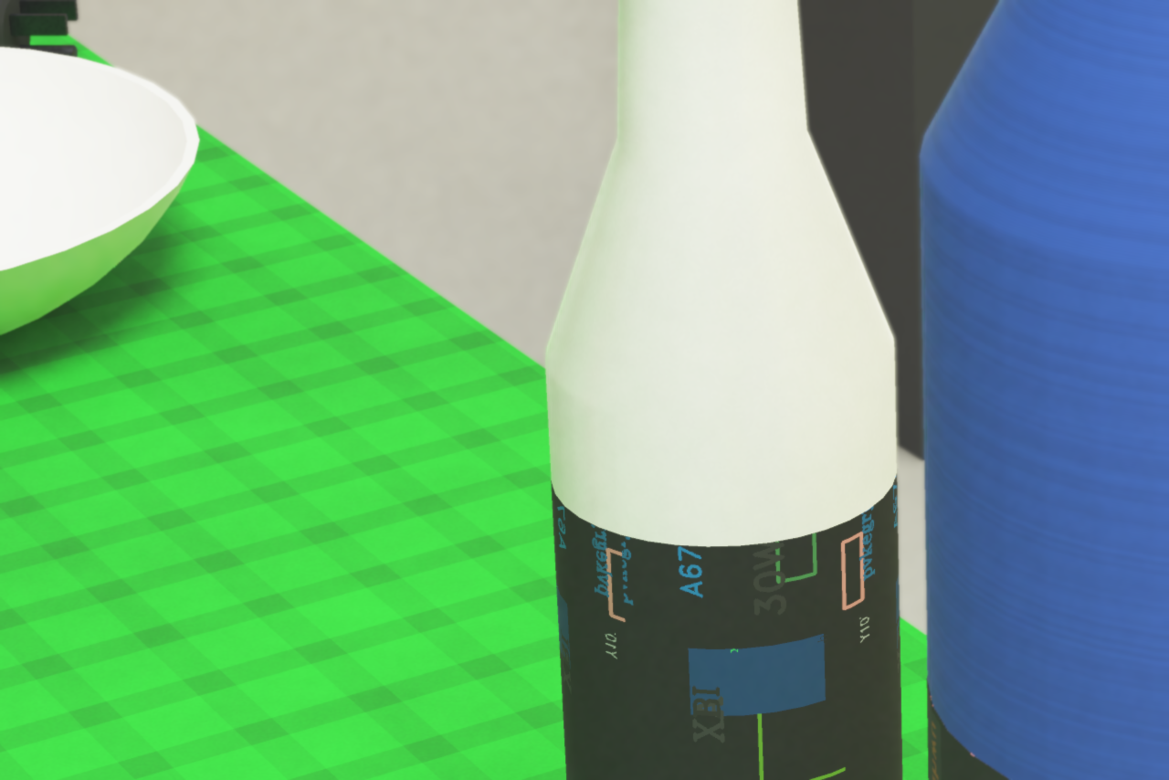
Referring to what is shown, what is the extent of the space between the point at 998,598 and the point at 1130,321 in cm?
4.9

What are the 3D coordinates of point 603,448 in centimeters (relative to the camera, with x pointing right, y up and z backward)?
(0.3, -1.0, -76.2)

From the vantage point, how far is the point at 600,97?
386.0 cm

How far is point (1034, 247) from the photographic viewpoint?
1.859 feet

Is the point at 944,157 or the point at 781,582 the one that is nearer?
the point at 944,157

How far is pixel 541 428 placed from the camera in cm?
108.6

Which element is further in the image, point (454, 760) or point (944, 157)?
point (454, 760)

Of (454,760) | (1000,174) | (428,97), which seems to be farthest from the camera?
(428,97)

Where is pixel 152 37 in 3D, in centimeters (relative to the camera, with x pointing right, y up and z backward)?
(-38.5, 31.4, -405.0)

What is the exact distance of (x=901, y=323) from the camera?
123.39 inches

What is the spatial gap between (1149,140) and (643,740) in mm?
247

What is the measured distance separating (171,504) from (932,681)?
461 millimetres

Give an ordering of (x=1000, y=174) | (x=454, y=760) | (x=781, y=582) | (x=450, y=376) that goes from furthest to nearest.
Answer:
(x=450, y=376), (x=454, y=760), (x=781, y=582), (x=1000, y=174)

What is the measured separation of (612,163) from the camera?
76.2cm

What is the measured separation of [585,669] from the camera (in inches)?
30.92

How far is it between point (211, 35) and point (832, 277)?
3.33m

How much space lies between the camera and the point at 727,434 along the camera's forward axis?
0.75 m

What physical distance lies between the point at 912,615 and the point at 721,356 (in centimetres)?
221.0

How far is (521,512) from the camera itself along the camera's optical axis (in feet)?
3.43

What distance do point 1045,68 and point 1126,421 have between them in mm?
45

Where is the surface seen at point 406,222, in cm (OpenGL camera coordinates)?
(-14.2, 13.4, -361.6)

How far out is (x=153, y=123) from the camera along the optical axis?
1.20 metres
